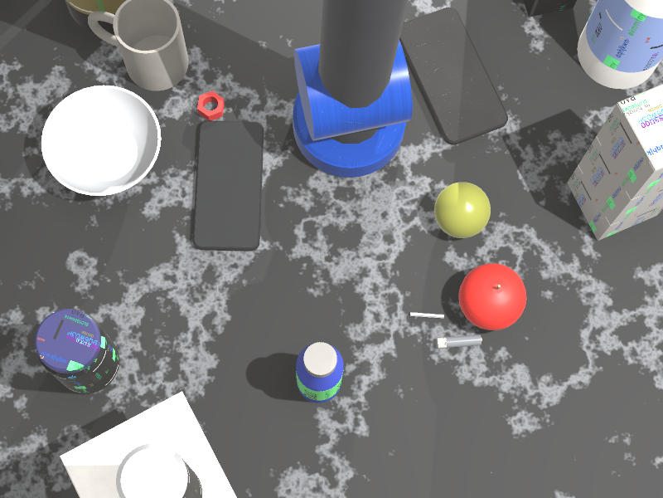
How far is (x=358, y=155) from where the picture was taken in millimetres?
1151

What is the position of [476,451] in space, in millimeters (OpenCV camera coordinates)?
(142, 197, 1099)

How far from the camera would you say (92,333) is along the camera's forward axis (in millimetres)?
1015

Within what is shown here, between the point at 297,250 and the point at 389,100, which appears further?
the point at 297,250

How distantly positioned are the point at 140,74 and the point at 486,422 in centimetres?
50.0

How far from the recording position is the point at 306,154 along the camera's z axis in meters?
1.172

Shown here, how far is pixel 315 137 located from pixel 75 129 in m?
0.269

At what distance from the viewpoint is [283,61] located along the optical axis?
1.219m

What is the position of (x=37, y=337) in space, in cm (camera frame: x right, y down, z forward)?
(-26.4, 7.9, 101.3)

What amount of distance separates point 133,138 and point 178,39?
11.8cm

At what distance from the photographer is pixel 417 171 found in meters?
1.185

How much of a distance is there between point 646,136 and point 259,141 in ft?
1.320

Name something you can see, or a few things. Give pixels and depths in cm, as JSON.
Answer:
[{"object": "mug", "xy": [147, 34], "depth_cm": 121.4}, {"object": "phone", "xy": [452, 76], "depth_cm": 120.9}]

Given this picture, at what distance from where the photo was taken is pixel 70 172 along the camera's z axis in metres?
1.162

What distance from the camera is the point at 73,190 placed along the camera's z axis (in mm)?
1129

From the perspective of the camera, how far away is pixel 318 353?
1015 millimetres
